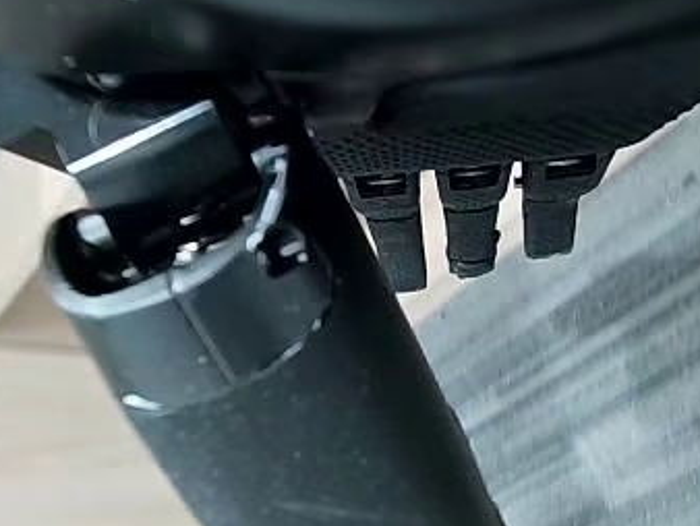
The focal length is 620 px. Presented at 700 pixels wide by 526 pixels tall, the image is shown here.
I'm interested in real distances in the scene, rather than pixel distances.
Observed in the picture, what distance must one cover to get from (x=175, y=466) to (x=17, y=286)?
430mm

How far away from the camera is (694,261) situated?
0.566m

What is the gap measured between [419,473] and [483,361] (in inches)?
25.41

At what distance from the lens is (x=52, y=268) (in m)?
0.059

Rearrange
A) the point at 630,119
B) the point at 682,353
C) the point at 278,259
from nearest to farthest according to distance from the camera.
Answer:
1. the point at 278,259
2. the point at 630,119
3. the point at 682,353

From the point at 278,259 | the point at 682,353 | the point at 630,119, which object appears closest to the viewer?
the point at 278,259

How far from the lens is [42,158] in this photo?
0.065 metres

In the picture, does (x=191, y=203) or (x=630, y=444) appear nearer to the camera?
(x=191, y=203)

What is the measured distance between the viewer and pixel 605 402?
0.591m

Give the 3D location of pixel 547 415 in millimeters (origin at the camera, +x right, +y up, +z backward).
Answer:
(204, -157, -624)

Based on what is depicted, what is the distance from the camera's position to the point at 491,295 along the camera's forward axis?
0.687m

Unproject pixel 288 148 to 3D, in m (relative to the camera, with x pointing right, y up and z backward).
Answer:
(-0.005, 0.010, -0.058)

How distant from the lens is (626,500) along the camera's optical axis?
56.1cm

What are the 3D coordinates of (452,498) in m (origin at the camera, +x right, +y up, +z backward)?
(0.010, -0.023, -0.058)

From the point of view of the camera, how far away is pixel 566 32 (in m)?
0.053

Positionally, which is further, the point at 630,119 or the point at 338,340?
the point at 630,119

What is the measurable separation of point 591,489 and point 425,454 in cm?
60.9

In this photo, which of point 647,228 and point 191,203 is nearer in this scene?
point 191,203

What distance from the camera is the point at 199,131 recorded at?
55mm

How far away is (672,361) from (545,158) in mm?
559

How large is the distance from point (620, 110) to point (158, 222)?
0.166 ft

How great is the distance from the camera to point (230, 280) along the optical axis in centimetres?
4.9
